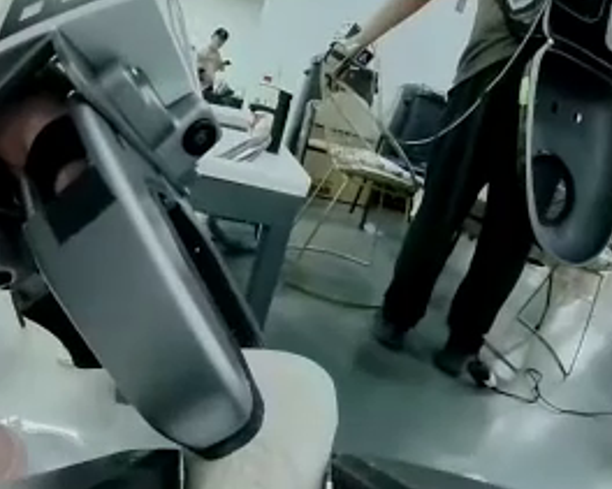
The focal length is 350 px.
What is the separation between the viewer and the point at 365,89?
2.633 meters

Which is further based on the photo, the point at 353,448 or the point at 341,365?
the point at 341,365

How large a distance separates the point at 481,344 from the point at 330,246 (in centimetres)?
96.0

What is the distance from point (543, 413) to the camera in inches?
40.49

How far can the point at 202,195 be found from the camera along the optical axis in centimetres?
71.3

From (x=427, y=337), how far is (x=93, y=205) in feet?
4.498

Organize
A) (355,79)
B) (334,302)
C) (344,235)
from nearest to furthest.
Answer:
1. (334,302)
2. (344,235)
3. (355,79)

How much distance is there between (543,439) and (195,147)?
1.287 m

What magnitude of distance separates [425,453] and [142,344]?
3.137ft

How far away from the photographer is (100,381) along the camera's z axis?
0.954 meters

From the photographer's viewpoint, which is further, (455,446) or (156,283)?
(455,446)

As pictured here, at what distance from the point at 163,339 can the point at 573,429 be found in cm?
145.7

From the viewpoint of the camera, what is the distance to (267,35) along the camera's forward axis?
2.353m

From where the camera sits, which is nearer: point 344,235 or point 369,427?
point 369,427

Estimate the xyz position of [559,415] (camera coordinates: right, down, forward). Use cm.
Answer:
(90.9, 56.8, 103.2)

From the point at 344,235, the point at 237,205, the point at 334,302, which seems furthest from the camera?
the point at 344,235

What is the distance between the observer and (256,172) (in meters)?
0.732

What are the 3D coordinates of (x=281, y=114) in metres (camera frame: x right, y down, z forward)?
(-0.064, -0.372, 0.989)

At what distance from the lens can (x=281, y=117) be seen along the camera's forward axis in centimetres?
99.2

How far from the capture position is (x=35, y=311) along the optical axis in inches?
4.75

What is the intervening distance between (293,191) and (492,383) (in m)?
0.925

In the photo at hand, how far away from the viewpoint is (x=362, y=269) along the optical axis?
1.729 m

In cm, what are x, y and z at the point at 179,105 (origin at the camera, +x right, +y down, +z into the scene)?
(-4.8, -5.6, 12.9)
